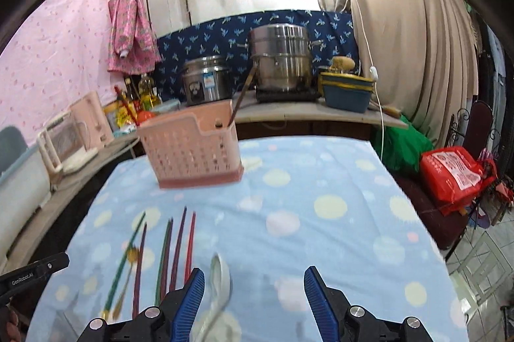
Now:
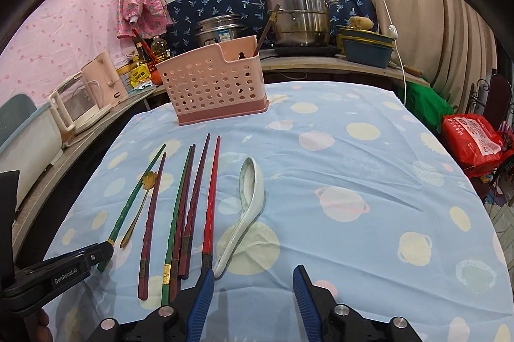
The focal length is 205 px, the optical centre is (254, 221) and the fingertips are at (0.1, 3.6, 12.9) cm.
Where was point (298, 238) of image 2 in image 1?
[258, 328]
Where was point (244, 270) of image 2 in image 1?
out of view
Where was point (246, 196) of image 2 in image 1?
[216, 287]
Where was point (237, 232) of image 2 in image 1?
[208, 320]
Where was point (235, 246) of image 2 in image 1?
[206, 332]
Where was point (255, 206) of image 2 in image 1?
[222, 299]
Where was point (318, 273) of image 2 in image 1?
out of view
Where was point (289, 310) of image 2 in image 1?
out of view
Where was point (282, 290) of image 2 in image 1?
out of view
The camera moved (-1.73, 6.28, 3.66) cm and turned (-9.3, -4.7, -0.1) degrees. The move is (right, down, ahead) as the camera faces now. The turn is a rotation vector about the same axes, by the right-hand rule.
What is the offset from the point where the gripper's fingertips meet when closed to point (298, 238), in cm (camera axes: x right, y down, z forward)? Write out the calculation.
Same point in image 1: (258, 328)
Lens distortion: too large to triangulate
Depth: about 16.5 cm
Right of the camera = (x - centre x) * depth / focal length = (298 - 254) * 16.5 / 205 = 3.5 cm
Down from the camera = (y - centre y) * depth / focal length = (238 - 221) * 16.5 / 205 = 1.4 cm
From the fingertips = (right, down, depth) - fingertips = (3.5, 1.4, 16.5) - (0.1, 3.6, 12.9) = (3.4, -2.2, 3.6) cm
Between the fingers? no
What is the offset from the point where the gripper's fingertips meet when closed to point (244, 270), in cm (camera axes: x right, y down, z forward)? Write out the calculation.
Same point in image 1: out of view, so can't triangulate
Depth: about 15.6 cm
Right of the camera = (x - centre x) * depth / focal length = (244 - 254) * 15.6 / 205 = -0.8 cm
Down from the camera = (y - centre y) * depth / focal length = (270 - 221) * 15.6 / 205 = 3.7 cm
From the fingertips = (right, down, depth) - fingertips = (-0.8, 3.7, 15.6) - (0.1, 3.6, 12.9) = (-0.9, 0.1, 2.7) cm
Between the fingers? no
